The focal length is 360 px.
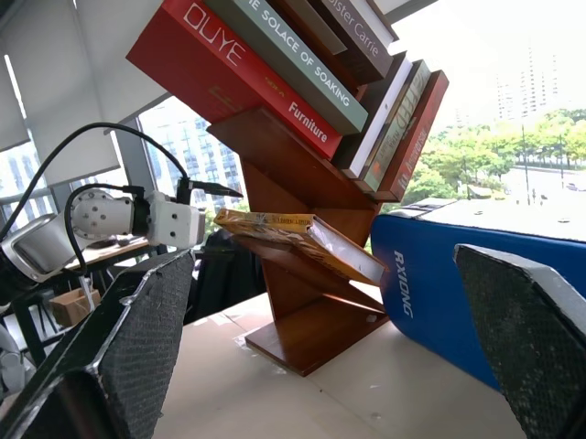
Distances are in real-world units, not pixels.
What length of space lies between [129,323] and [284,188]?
19.52 inches

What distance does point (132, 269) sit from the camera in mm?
74

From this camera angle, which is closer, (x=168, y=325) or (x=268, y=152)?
(x=168, y=325)

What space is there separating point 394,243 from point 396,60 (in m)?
0.242

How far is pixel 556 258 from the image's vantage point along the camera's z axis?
24.4 centimetres

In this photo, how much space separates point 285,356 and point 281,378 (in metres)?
0.040

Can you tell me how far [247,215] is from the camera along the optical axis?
1.332 feet

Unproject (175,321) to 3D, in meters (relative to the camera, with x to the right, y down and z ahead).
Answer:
(-0.027, 0.025, 0.087)

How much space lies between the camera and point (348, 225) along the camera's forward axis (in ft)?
1.674

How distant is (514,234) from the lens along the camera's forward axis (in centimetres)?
27.1

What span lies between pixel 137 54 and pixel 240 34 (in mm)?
121

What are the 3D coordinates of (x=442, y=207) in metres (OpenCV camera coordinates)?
(0.175, -0.014, 0.407)

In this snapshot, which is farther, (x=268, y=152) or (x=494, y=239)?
(x=268, y=152)

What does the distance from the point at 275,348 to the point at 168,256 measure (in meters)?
0.435

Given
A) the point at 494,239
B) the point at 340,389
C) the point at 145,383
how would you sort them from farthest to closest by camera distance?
the point at 340,389 > the point at 494,239 > the point at 145,383

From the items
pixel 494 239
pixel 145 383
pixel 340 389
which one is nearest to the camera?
pixel 145 383

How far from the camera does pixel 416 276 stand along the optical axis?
38.7 centimetres

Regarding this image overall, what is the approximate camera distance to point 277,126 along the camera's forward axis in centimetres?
38.7

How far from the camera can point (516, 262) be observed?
3.00 inches

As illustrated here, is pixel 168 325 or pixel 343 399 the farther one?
pixel 343 399

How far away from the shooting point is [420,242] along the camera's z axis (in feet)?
1.197

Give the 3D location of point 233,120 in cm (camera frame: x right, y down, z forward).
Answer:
(-6.3, -11.6, 42.0)

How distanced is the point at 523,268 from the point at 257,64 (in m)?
0.342
